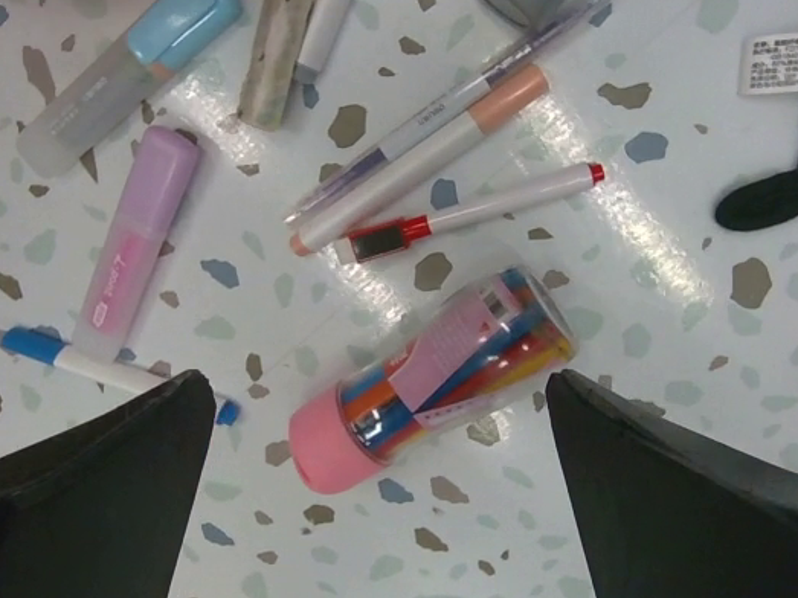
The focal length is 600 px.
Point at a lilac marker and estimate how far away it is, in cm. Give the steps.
Pixel: (167, 159)
Edges: (109, 234), (157, 254)
Size in the image = √((157 − 109)² + (254 − 234)²) = 52 px
Physical size ≈ 2.2 cm
Distance = focal length × physical size ÷ size in the image = 600 × 2.2 ÷ 52 = 25.4 cm
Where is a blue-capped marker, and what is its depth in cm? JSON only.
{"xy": [197, 9], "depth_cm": 22.9}
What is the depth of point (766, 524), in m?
0.066
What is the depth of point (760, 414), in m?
0.258
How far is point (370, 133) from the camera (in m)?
0.250
